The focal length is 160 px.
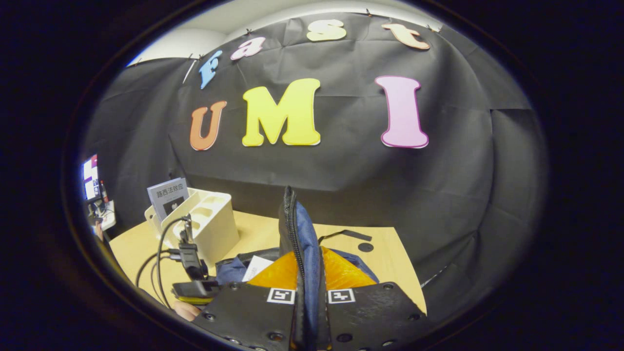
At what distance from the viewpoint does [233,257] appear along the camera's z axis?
0.427m

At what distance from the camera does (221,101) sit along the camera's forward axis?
607 mm

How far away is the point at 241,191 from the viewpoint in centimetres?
68.6

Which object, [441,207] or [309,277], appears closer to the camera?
[309,277]

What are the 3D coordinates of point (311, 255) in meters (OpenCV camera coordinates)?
(0.001, 0.057, 0.115)

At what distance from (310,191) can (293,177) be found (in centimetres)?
9.0

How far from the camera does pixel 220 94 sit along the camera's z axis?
0.599 metres

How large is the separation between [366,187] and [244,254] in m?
0.472

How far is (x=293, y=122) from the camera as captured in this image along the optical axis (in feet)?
1.779

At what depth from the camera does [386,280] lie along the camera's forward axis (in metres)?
0.335

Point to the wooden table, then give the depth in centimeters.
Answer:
[375,253], 45.6 centimeters

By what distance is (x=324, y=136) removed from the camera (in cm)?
52.2

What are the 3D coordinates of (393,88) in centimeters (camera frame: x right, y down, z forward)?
(28.2, -38.7, 38.1)

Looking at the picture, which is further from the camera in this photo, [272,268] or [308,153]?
[308,153]

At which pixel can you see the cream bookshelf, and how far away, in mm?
(209, 224), 362 mm

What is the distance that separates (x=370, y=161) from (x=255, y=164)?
0.443 metres

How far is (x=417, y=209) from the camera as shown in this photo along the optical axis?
501 millimetres

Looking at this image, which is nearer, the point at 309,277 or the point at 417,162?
the point at 309,277

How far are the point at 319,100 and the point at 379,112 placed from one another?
0.218 m
